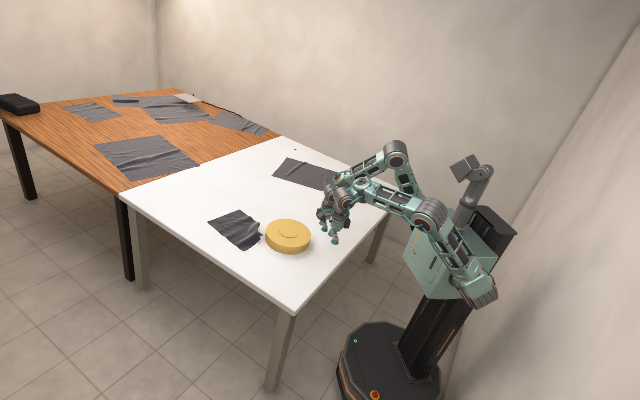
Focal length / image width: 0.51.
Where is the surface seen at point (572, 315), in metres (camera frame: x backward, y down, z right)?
(-0.988, 0.339, 0.740)

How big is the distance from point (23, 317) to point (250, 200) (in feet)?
4.693

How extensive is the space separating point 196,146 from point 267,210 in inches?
35.63

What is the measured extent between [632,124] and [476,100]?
4.248ft

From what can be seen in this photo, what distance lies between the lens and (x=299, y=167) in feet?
8.343

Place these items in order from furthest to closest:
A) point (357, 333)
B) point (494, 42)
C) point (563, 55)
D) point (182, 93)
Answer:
point (182, 93)
point (494, 42)
point (563, 55)
point (357, 333)

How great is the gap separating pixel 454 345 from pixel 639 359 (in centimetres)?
189.9

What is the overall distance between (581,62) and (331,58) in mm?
1783

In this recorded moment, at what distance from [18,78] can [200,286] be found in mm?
2616

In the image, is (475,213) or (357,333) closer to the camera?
(475,213)

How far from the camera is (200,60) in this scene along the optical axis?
12.207 ft

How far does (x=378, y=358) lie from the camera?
186.9 centimetres

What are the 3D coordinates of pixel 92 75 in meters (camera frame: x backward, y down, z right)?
(-3.532, -1.306, -2.386)

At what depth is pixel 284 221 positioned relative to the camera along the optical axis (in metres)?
1.851

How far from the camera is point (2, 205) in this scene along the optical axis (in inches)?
102.63

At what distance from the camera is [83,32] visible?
10.817 ft

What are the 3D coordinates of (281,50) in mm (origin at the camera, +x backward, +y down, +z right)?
(-3157, -1401, -361)

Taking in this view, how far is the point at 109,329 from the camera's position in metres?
1.955

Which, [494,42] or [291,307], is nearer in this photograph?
[291,307]

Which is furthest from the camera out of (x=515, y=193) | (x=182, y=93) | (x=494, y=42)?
(x=182, y=93)

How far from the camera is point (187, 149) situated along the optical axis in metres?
2.422

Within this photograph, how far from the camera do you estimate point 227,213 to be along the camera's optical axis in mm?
1889

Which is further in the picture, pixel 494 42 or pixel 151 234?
pixel 151 234
